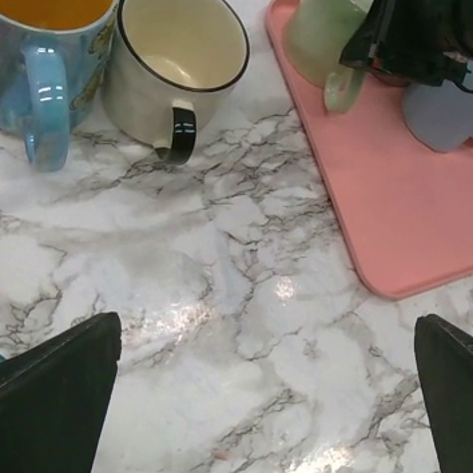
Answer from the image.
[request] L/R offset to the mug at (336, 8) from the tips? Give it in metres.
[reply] right: 0.046 metres
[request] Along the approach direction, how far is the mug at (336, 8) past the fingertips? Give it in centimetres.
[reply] approximately 35.3 centimetres
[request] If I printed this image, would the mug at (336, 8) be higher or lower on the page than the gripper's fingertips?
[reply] higher
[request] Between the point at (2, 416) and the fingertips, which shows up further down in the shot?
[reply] the point at (2, 416)
